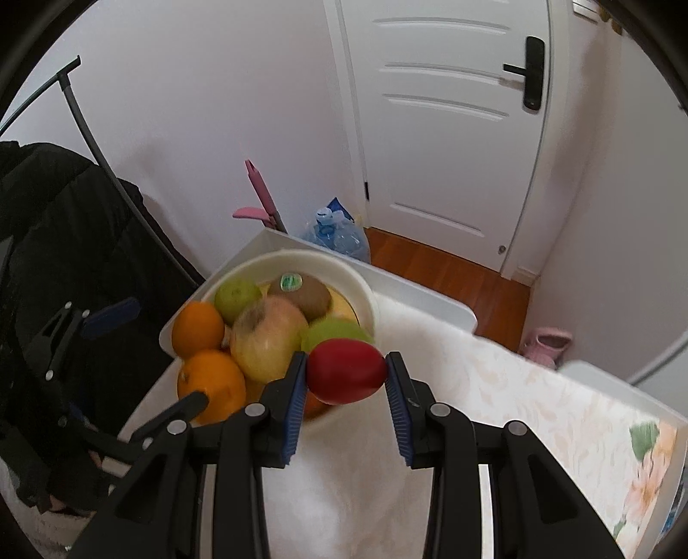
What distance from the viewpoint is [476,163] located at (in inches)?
32.99

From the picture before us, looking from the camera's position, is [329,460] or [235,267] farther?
[235,267]

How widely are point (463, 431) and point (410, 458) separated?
0.017 metres

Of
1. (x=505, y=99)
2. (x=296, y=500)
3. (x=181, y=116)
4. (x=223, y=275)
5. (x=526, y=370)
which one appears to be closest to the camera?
(x=296, y=500)

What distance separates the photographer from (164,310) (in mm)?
478

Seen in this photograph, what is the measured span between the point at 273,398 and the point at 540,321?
1019mm

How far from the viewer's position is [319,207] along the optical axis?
1.116 meters

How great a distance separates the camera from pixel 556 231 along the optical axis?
0.801 metres

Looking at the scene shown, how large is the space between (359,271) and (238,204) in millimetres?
673

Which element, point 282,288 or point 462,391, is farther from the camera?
point 282,288

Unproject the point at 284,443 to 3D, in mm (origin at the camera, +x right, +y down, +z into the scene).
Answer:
(-17, 44, 66)

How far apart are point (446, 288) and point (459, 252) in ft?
0.735

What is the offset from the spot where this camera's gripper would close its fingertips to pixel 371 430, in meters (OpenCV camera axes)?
(0.021, 0.077, 0.068)

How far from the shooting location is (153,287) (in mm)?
447

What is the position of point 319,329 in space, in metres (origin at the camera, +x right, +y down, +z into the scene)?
(-0.018, 0.025, 0.183)

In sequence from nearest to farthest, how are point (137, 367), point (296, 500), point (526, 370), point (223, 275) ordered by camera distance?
1. point (296, 500)
2. point (526, 370)
3. point (223, 275)
4. point (137, 367)

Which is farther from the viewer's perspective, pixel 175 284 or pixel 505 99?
pixel 505 99

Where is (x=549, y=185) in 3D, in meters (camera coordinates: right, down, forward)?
(0.753, -0.399, 0.692)

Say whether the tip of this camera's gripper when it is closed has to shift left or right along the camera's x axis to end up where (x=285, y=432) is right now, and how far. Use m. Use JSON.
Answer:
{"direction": "left", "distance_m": 0.019}

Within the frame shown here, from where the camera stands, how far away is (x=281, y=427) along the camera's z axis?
0.231 ft

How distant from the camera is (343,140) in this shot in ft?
3.420

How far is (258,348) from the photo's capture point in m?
0.185

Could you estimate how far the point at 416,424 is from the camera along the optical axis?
7.2 cm

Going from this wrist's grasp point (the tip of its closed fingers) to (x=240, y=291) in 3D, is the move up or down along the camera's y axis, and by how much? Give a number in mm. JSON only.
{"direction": "up", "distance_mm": 38}

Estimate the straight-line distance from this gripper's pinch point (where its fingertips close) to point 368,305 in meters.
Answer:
0.114

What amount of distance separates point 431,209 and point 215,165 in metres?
0.931

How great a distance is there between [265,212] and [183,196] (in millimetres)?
324
